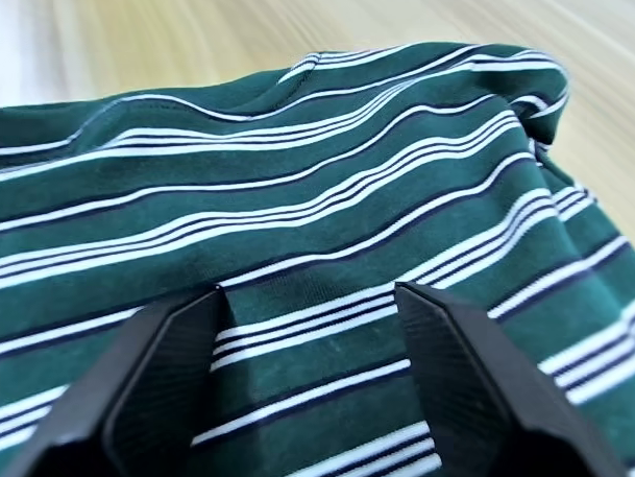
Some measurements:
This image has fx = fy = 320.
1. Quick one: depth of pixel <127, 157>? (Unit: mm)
120
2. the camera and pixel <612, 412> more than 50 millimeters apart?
yes
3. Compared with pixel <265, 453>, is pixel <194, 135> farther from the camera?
yes
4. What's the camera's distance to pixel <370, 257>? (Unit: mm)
107
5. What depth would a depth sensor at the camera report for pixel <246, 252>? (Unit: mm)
108
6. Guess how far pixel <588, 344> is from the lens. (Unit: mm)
93
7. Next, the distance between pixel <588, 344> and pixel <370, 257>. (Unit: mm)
70
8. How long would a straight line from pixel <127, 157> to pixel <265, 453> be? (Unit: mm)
111
